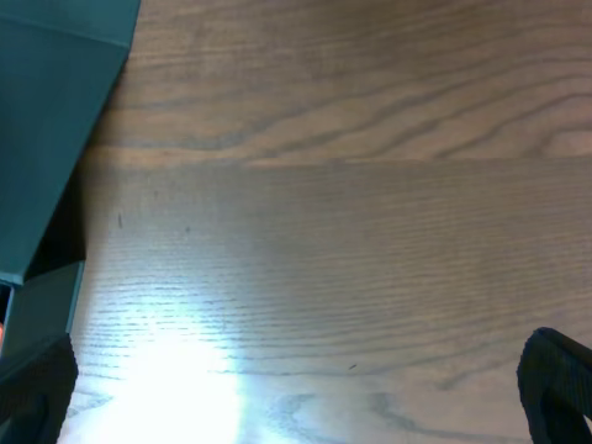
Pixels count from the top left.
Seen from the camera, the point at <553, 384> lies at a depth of 7.9 centimetres.
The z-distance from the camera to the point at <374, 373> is 32.0 centimetres.
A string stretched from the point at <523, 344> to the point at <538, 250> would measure 7.3 centimetres.
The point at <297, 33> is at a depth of 29.3 centimetres.
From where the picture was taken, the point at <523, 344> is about 32.3 centimetres away.
